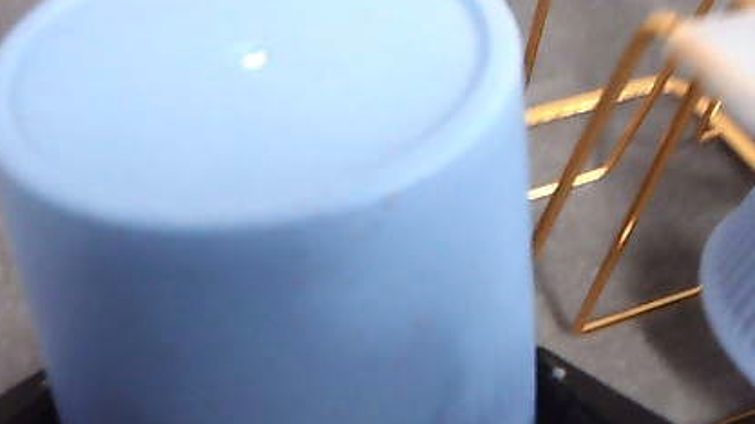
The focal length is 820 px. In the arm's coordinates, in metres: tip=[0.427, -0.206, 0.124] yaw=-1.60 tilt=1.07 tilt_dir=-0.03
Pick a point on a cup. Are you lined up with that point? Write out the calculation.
Cup: at (265, 267)
Spot straight below the gripper: (304, 379)
Error right in the picture ≈ -0.003 m
Error up in the picture ≈ -0.023 m (as if seen from straight overhead; perspective puts the point's pixel above the landing spot)
Picture right, in the arm's axes = (cos(yaw), sin(yaw)) = (cos(-1.60), sin(-1.60)) = (-0.029, -1.000)
Picture up, in the arm's axes = (-sin(yaw), cos(yaw)) = (1.000, -0.029)
Move = error right × picture right + error up × picture up = -0.003 × (-0.029, -1.000) + (-0.023) × (1.000, -0.029) = (-0.023, 0.004) m
Target = tip + move = (0.427, -0.206) + (-0.023, 0.004) = (0.404, -0.202) m
Length of the move = √((-0.023)² + 0.004²) = 0.023 m
Lined up (within 0.02 m)? 0.023 ≥ 0.02, so no
